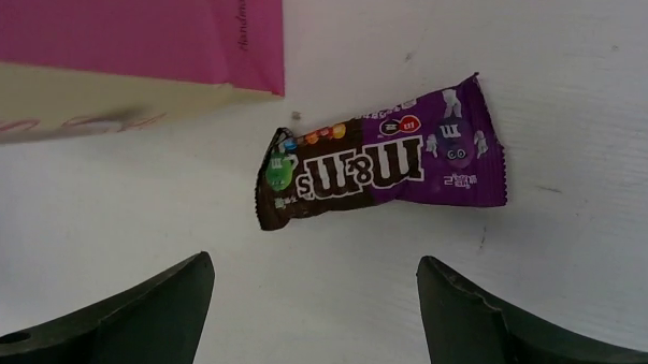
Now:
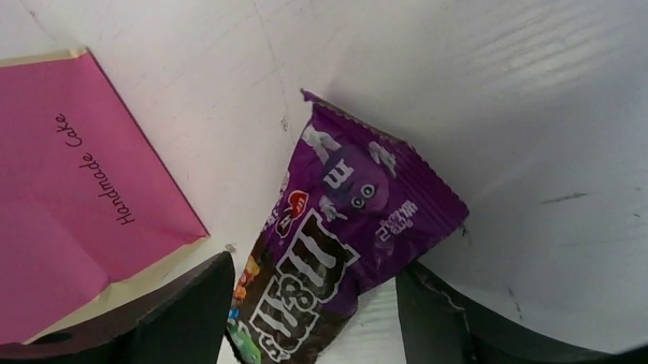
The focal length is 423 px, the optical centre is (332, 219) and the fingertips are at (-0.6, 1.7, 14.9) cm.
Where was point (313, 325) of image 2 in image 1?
[352, 194]
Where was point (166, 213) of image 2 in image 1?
[266, 61]
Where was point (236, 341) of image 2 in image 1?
[273, 164]
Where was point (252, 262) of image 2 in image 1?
[341, 128]
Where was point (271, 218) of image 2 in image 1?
[375, 115]
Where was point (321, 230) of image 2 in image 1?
[416, 151]
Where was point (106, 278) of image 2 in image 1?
[227, 77]
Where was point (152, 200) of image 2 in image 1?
[261, 45]
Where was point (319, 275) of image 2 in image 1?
[390, 171]
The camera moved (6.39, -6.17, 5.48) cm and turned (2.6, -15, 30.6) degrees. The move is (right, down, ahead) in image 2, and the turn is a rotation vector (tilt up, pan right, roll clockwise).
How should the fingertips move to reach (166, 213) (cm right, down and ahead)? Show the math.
In image 1: (266, 61)
Lens distortion: small
Without the rotation = (266, 61) rotated by (-2.6, 15, -30.6) degrees = (309, 111)
Parallax in x = 309 - 166 = 143 px
Pixels from centre = 309 - 332 = -23 px
Depth = (focal length × move right - pixels from centre × move ahead) / parallax = (423 × 6.39 - (-23) × 5.48) / 143 = (2702.97 - (-126.04)) / 143 = 2829.01 / 143 = 19.8 cm
Right of the camera = (x - centre x) × depth / focal length = (166 - 332) × 19.8 / 423 = -7.8 cm
Down from the camera = (y - centre y) × depth / focal length = (213 - 219) × 19.8 / 423 = -0.3 cm
From the fingertips = (right, down, depth) - fingertips = (-7.8, -0.3, 19.8) - (-0.6, 1.7, 14.9) = (-7.2, -2.0, 4.9) cm
Between the fingers? no
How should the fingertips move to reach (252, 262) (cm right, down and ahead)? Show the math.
In image 1: (341, 128)
Lens distortion: small
Without the rotation = (341, 128) rotated by (-2.6, 15, -30.6) degrees = (405, 124)
Parallax in x = 405 - 252 = 153 px
Pixels from centre = 405 - 332 = 73 px
Depth = (focal length × move right - pixels from centre × move ahead) / parallax = (423 × 6.39 - 73 × 5.48) / 153 = (2702.97 - 400.04) / 153 = 2302.93 / 153 = 15.1 cm
Right of the camera = (x - centre x) × depth / focal length = (252 - 332) × 15.1 / 423 = -2.9 cm
Down from the camera = (y - centre y) × depth / focal length = (262 - 219) × 15.1 / 423 = 1.5 cm
From the fingertips = (right, down, depth) - fingertips = (-2.9, 1.5, 15.1) - (-0.6, 1.7, 14.9) = (-2.3, -0.2, 0.2) cm
Between the fingers? maybe
